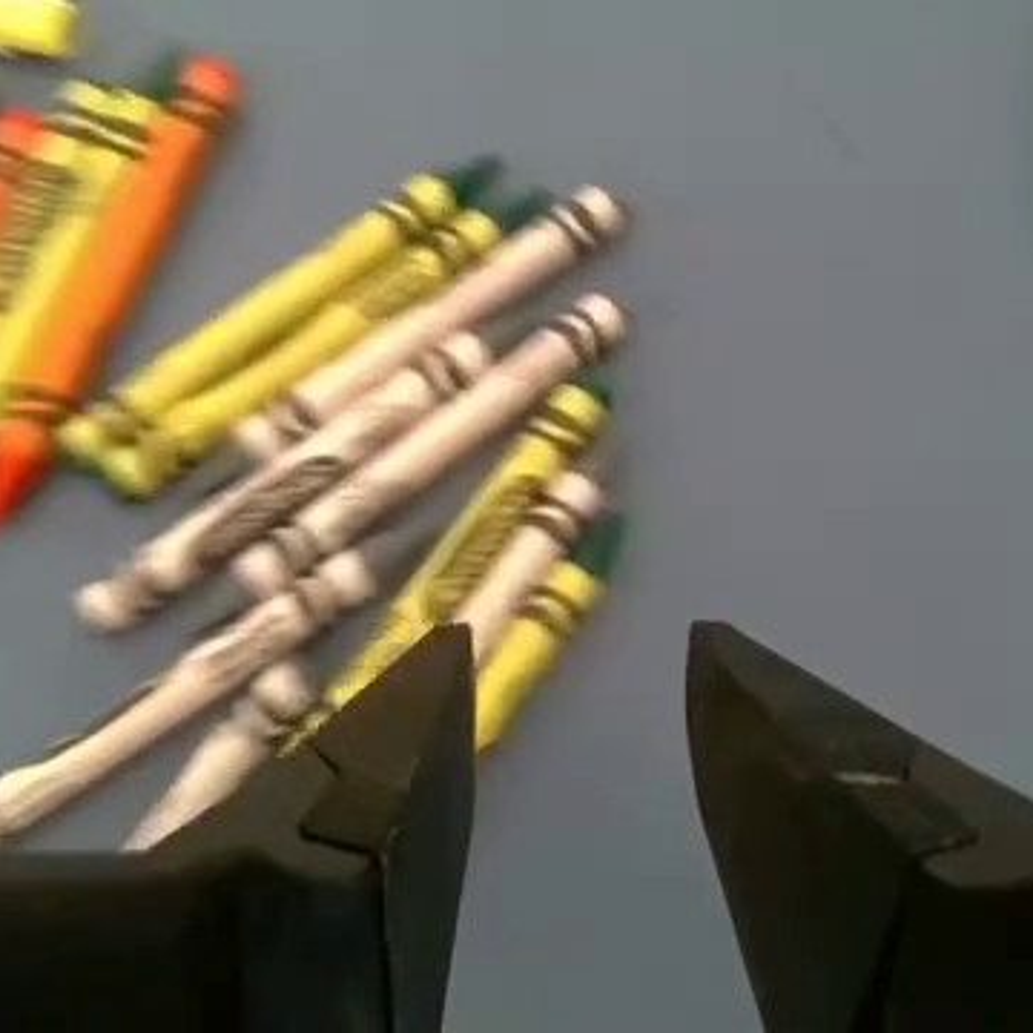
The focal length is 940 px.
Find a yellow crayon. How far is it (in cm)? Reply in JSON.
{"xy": [245, 331], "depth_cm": 16.1}
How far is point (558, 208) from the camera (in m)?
0.173
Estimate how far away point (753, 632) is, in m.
0.158
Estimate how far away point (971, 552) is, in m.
0.162
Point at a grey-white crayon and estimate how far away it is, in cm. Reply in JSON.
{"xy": [27, 793], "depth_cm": 14.4}
